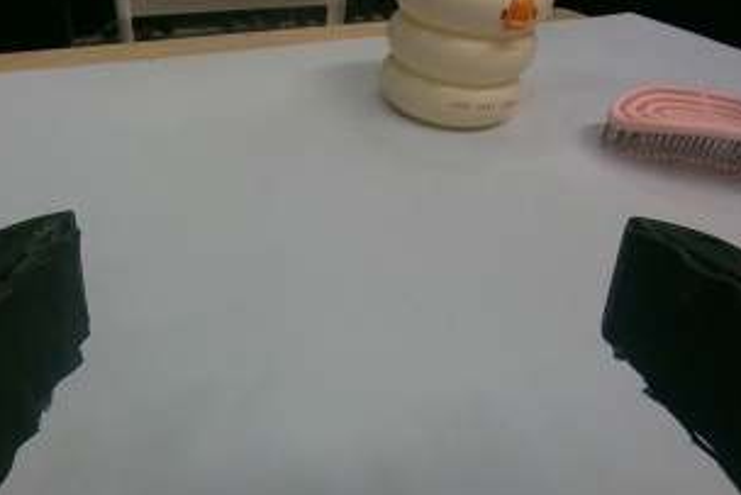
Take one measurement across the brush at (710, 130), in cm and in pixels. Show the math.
True size ≈ 4.9 cm
Edges: (703, 168), (717, 97)
Size in the image = √((717 - 703)² + (168 - 97)²) = 72 px
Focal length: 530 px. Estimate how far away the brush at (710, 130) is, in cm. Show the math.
Distance from the camera = focal length × true size / size in the image = 530 × 4.9 / 72 = 36.1 cm
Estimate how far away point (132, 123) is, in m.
0.349
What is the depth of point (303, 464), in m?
0.175
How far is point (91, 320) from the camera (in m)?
0.217
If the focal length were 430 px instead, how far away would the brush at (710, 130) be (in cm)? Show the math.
Distance from the camera = focal length × true size / size in the image = 430 × 4.9 / 72 = 29.3 cm
